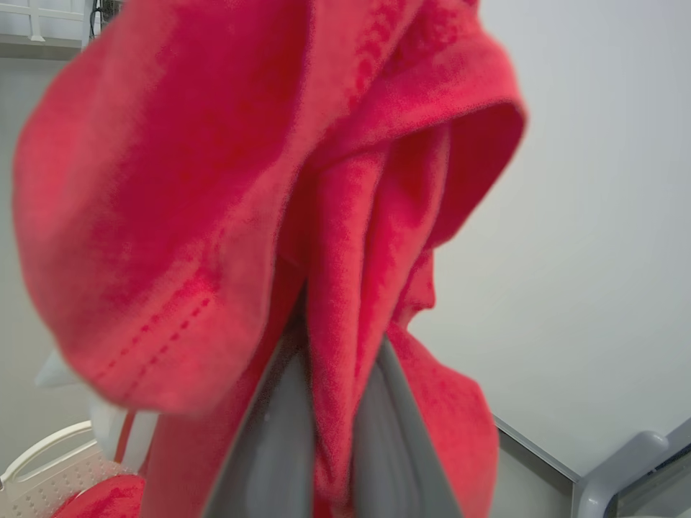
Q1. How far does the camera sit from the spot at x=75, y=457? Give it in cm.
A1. 42.2

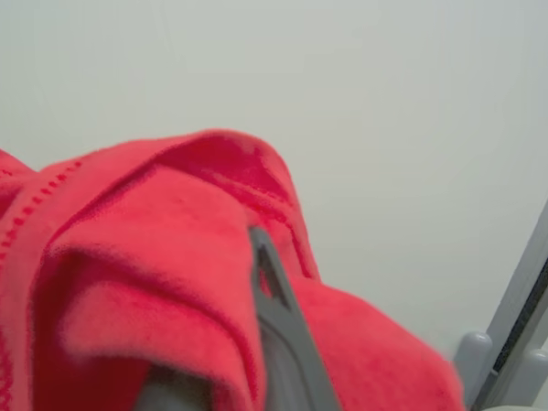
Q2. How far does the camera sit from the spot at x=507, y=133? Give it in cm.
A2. 54.8

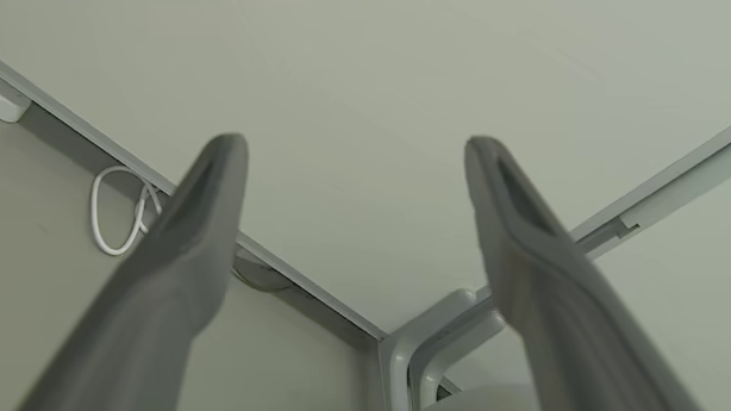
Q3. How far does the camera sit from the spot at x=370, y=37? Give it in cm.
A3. 69.0

